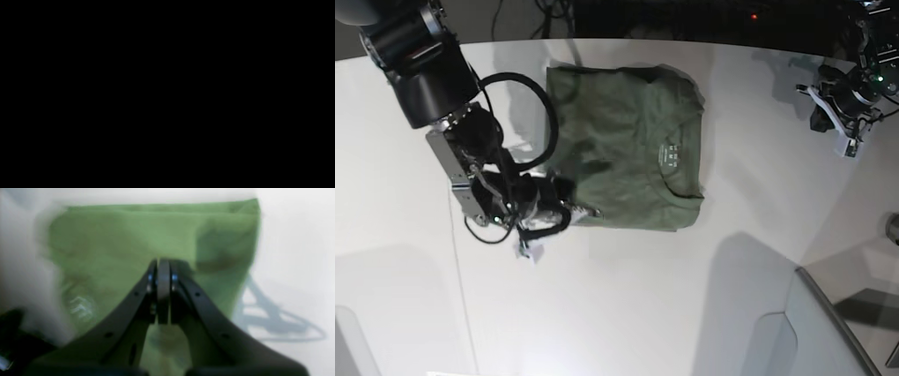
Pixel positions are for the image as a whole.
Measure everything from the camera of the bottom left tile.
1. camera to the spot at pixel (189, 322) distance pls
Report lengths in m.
0.079
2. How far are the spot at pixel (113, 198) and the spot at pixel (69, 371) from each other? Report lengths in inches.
7.3
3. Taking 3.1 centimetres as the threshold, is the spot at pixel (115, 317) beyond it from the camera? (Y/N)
Y.
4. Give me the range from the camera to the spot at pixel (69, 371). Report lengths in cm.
3.8
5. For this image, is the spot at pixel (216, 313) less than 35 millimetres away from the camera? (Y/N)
N.
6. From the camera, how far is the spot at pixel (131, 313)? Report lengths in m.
0.069
